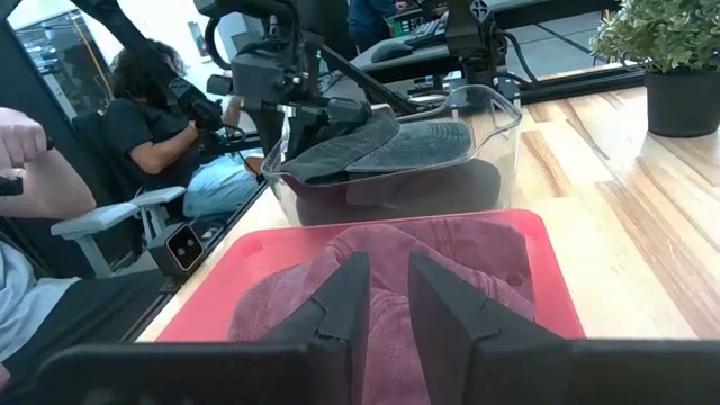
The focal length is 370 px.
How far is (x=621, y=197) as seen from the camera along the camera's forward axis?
0.366 meters

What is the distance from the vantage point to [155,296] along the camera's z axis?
404 millimetres

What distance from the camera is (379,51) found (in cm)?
110.3

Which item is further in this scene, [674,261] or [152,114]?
[152,114]

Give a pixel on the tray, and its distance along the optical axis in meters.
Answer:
(226, 282), 0.309 meters

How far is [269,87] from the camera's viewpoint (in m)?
0.343

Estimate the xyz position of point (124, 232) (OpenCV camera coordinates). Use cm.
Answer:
(-114.0, 13.5, 177.0)

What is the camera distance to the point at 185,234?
424 millimetres

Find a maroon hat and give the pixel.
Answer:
(394, 270)

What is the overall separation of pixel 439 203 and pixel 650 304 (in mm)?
169

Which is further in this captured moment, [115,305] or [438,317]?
[115,305]

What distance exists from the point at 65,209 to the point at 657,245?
95.7 centimetres

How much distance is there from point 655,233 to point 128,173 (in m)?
1.829

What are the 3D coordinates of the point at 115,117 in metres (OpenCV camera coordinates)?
(-1.024, -0.369, 1.527)

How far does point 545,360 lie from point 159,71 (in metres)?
0.911

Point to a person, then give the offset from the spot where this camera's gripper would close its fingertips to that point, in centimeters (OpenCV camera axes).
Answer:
(147, 113), offset (-93.6, -42.5, 149.0)

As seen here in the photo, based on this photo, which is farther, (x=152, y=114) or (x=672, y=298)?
(x=152, y=114)

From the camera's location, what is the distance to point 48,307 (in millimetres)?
716

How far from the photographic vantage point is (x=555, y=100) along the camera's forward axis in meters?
0.643

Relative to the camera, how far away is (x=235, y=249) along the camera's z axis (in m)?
0.328
